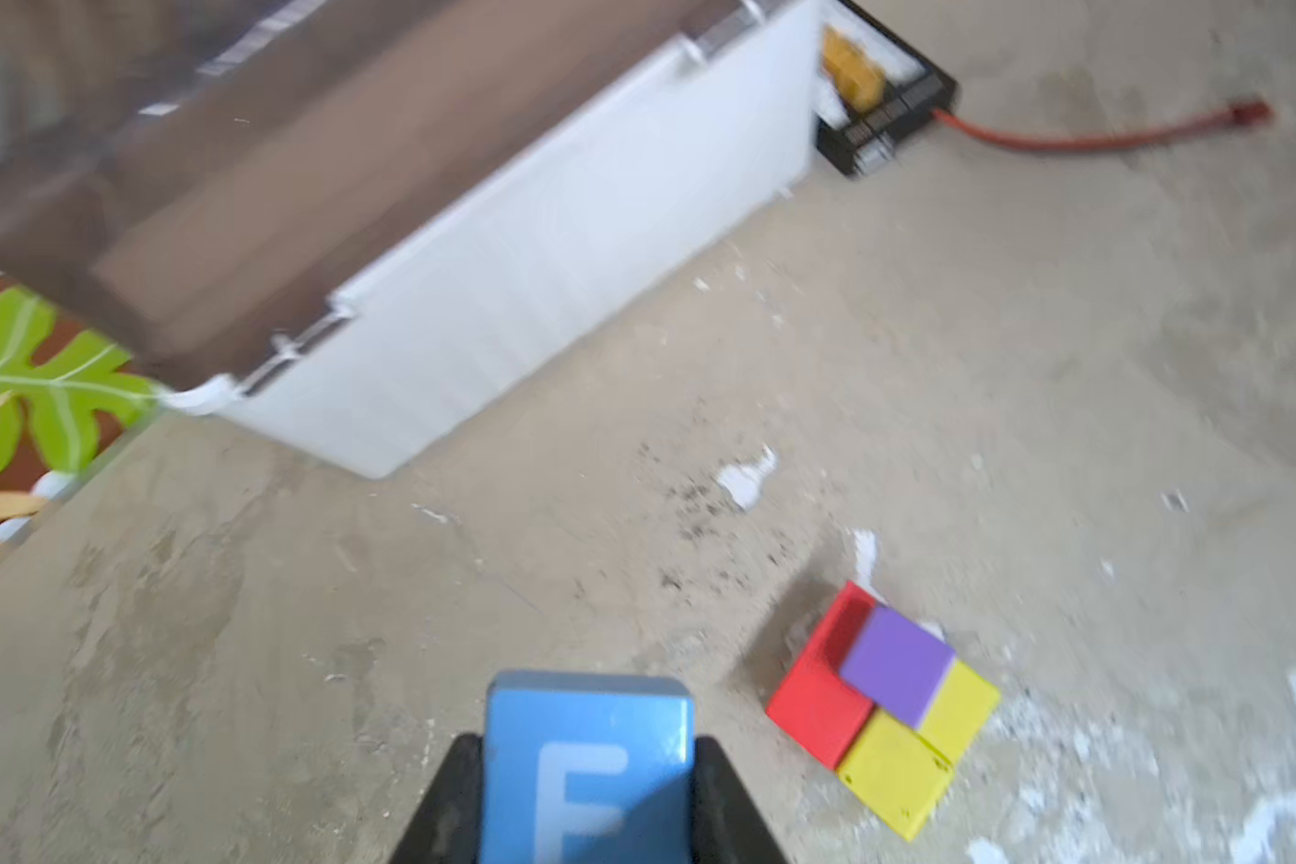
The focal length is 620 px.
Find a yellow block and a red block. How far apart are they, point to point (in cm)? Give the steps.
Yellow block: at (892, 770), depth ≈ 22.5 cm
Red block: at (818, 709), depth ≈ 23.8 cm
Difference in the image plane ≈ 2.6 cm
Depth difference = 23.8 − 22.5 = 1.3 cm
Distance = √(difference in the image plane² + depth difference²) = √(2.6² + 1.3²) = 2.9 cm
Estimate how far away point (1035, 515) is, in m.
0.27
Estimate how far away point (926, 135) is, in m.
0.35
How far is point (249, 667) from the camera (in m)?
0.35
